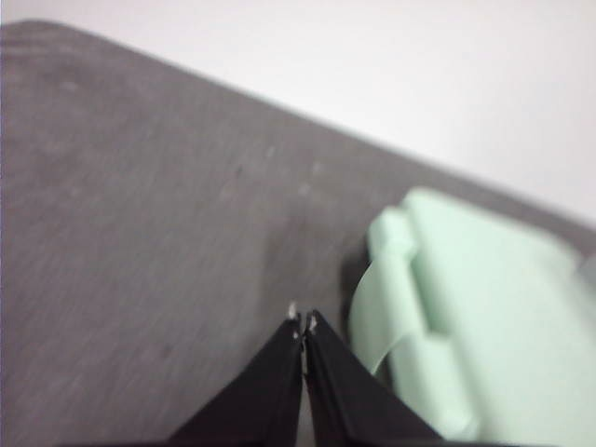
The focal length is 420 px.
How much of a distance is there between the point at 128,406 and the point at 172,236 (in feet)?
0.475

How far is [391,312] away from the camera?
247 millimetres

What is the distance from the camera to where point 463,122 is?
71.6 centimetres

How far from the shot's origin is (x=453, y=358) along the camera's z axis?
0.213m

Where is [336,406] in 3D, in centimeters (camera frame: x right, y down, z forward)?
(0.6, 3.2, 7.5)

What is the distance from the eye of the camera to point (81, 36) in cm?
62.3

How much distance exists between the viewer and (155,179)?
390 mm

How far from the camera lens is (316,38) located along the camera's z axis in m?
0.649

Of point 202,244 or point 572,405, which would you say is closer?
point 572,405

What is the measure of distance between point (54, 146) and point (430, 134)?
0.567m

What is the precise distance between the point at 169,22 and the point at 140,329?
539 mm

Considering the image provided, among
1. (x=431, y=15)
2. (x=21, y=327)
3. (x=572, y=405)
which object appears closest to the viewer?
(x=572, y=405)

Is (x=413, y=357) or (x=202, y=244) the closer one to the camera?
(x=413, y=357)

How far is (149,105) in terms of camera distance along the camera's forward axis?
0.514 metres

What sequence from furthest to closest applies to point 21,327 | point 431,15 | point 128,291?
point 431,15, point 128,291, point 21,327

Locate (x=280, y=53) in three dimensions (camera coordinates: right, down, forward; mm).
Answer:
(-38, -265, 660)

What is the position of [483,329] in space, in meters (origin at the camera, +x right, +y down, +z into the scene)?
(0.096, 0.056, 0.228)

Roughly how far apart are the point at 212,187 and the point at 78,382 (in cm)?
23.0

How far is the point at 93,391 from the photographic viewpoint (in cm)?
21.7

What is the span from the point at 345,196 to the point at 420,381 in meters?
0.325

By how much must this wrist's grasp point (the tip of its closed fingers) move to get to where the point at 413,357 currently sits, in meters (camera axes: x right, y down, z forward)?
(0.054, 0.037, 0.090)

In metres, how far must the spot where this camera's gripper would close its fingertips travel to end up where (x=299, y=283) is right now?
0.221

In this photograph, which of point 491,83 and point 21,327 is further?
point 491,83

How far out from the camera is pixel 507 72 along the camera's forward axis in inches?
26.55

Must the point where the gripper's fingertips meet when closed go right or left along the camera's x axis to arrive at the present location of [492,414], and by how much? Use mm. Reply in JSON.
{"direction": "right", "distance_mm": 81}

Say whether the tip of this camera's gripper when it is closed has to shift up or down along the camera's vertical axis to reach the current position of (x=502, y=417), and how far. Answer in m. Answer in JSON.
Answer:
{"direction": "down", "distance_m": 0.054}

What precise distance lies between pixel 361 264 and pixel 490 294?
0.506ft
